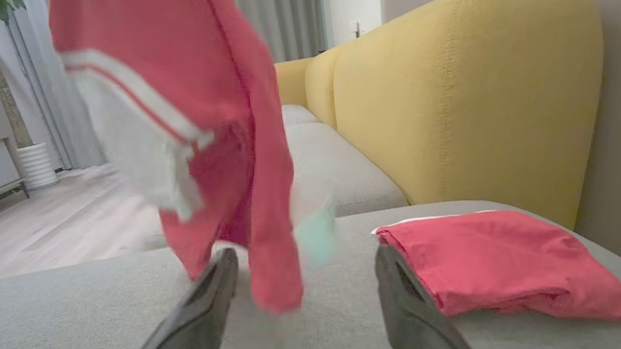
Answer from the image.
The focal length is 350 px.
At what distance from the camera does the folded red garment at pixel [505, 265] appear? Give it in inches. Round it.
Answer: About 11 in.
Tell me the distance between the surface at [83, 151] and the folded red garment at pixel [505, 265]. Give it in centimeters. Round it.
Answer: roughly 422 cm
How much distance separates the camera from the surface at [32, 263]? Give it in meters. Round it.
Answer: Depth: 1.44 m.
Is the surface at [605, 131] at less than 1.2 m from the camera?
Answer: Yes
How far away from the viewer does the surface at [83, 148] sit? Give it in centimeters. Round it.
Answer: 362 cm, roughly.
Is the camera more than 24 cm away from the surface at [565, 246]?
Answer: Yes
